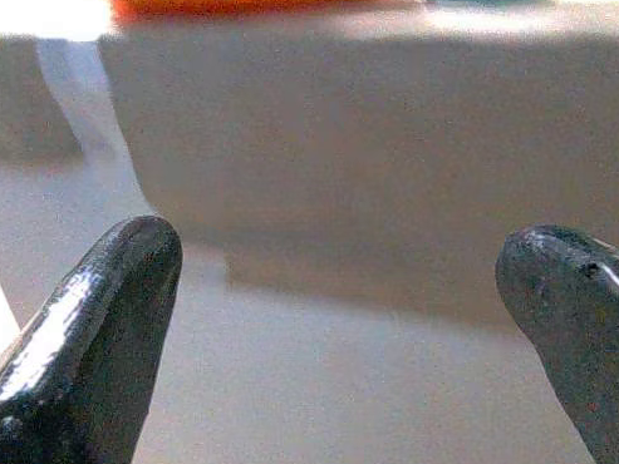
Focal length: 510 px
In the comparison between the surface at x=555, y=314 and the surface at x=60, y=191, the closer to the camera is the surface at x=555, y=314.
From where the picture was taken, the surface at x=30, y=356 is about 6.0cm away.
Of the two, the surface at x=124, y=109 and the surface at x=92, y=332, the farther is the surface at x=124, y=109.
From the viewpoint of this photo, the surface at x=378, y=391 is 42.1cm away.
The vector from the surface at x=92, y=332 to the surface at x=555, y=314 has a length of 7.3cm.
